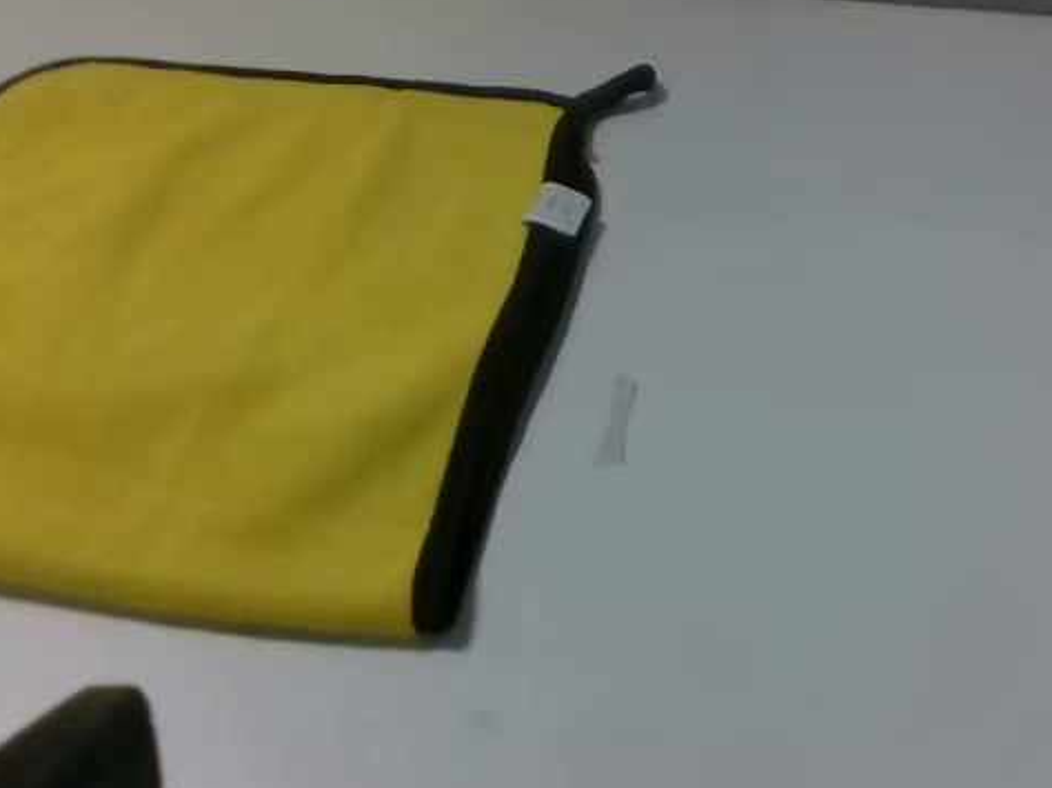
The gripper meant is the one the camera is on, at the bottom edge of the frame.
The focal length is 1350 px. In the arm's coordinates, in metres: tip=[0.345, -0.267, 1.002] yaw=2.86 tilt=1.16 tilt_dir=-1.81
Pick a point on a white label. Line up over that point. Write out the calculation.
White label: pixel (562, 209)
Where the gripper would land: below the image
Offset right in the image ≈ -0.038 m
Offset up in the image ≈ 0.358 m
Image right, in the arm's axes = (cos(yaw), sin(yaw)) = (cos(2.86), sin(2.86)) = (-0.961, 0.278)
Image up, in the arm's axes = (-sin(yaw), cos(yaw)) = (-0.278, -0.961)
Move = offset right × image right + offset up × image up = -0.038 × (-0.961, 0.278) + 0.358 × (-0.278, -0.961) = (-0.063, -0.355) m
Goal = tip + move = (0.345, -0.267) + (-0.063, -0.355) = (0.282, -0.622) m
Length of the move = √((-0.063)² + (-0.355)²) = 0.361 m
Lined up before the move (within 0.02 m)? 0.361 ≥ 0.02, so no
